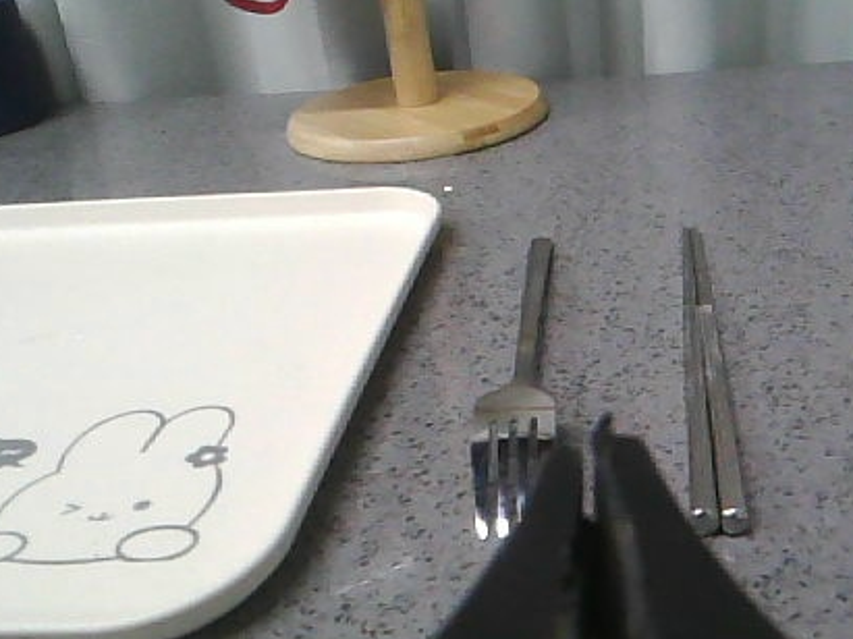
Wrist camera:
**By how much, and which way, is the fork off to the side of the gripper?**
2.1 centimetres to the left.

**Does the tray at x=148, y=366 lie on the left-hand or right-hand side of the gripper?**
Left.

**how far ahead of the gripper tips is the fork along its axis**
Around 15.0 centimetres.

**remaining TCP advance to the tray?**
Around 21.3 centimetres.

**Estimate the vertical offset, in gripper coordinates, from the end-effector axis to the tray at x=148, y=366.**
9.2 centimetres down.

